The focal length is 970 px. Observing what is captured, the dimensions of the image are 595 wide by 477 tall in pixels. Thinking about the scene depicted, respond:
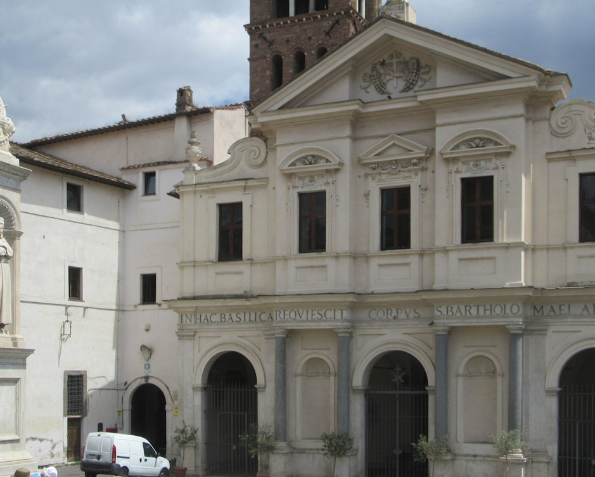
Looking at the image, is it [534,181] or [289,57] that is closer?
[534,181]

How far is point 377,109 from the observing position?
995 inches

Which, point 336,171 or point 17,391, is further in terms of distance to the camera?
point 336,171

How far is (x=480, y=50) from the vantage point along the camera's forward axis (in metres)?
23.8

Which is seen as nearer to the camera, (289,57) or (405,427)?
(405,427)

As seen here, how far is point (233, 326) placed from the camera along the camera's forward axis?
1062 inches

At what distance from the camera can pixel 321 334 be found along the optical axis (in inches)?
1014

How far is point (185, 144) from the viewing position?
34.0 m

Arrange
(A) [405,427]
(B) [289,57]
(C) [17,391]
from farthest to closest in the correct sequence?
(B) [289,57] > (A) [405,427] > (C) [17,391]

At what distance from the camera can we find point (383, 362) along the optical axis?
29079 mm

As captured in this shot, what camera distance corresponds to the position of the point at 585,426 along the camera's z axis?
989 inches

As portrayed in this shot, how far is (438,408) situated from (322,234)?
547 cm

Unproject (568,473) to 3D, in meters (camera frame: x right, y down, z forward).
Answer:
(6.76, 5.85, 24.50)

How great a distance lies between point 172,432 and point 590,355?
12.9 metres

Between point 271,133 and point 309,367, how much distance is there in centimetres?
650

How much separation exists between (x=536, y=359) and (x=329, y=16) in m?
22.3

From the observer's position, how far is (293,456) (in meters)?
25.7

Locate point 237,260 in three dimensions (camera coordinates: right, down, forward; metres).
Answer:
(-1.68, 0.62, 27.19)

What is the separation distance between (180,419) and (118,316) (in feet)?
22.4

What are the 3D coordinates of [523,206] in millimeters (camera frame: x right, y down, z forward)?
(5425, -763, 23321)

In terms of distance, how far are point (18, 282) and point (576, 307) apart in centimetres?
1385

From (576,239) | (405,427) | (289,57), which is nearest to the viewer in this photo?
(576,239)

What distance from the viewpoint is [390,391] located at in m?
24.9
